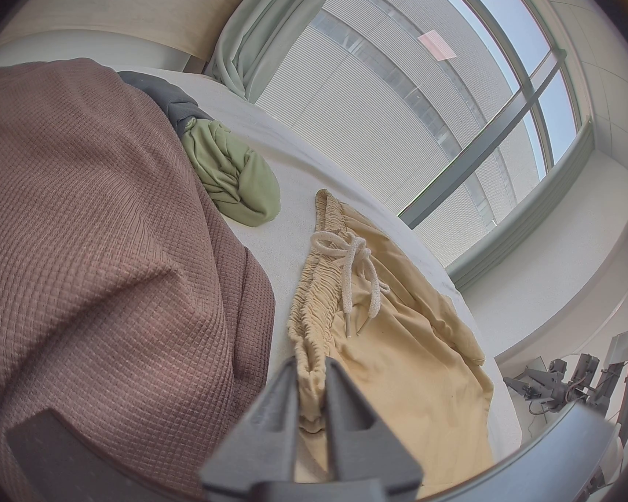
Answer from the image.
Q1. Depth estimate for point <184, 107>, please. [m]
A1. 0.131 metres

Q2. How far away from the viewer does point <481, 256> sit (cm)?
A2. 131.4 centimetres

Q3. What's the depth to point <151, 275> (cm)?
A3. 5.4 centimetres

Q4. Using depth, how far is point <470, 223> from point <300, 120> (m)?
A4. 1.542 metres

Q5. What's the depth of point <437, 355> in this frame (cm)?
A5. 20.0 centimetres

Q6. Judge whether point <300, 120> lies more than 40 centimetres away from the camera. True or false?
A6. true

